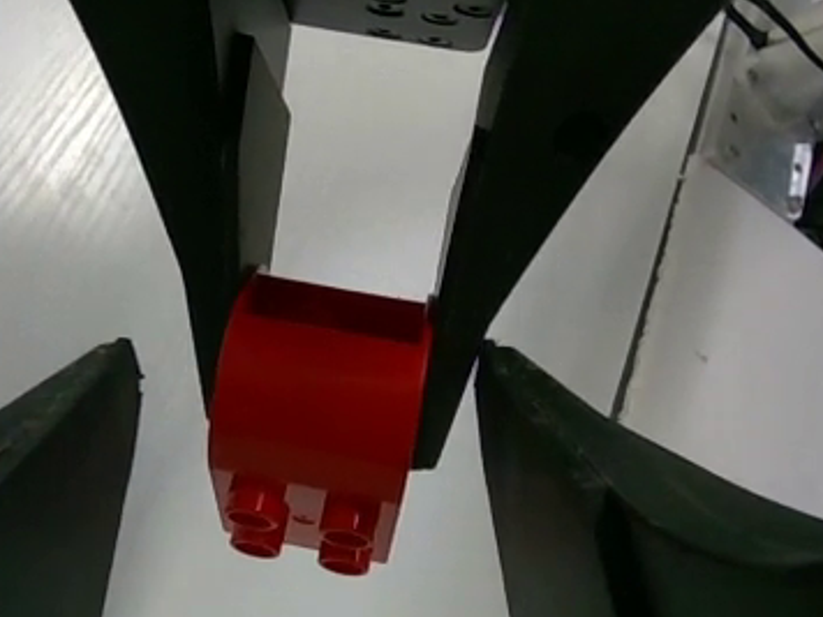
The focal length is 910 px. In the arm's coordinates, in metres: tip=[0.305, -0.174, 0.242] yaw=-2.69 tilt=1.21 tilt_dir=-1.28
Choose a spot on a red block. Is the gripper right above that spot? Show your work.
Red block: at (322, 368)
Spot straight below the gripper: (303, 368)
Gap right in the image ≈ 0.000 m
Gap up in the image ≈ -0.001 m
Image right, in the arm's axes = (cos(yaw), sin(yaw)) = (cos(-2.69), sin(-2.69)) = (-0.900, -0.436)
Image up, in the arm's axes = (-sin(yaw), cos(yaw)) = (0.436, -0.900)
Move = gap right * image right + gap up * image up = 0.000 * (-0.900, -0.436) + (-0.001) * (0.436, -0.900) = (0.000, 0.001) m
Goal = tip + move = (0.305, -0.174) + (0.000, 0.001) = (0.305, -0.173) m
Length of the move = sqrt(0.000^2 + 0.001^2) = 0.001 m
Lined up (within 0.02 m)? 0.001 < 0.02, so yes
